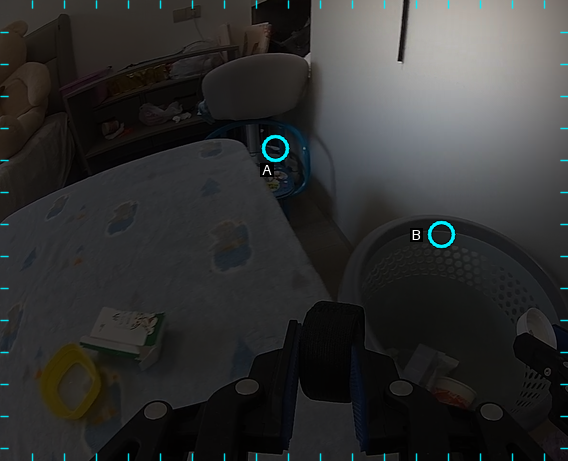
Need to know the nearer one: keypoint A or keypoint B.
It looks like keypoint B is nearer.
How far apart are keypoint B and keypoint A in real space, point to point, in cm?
Around 97.5 cm, point to point.
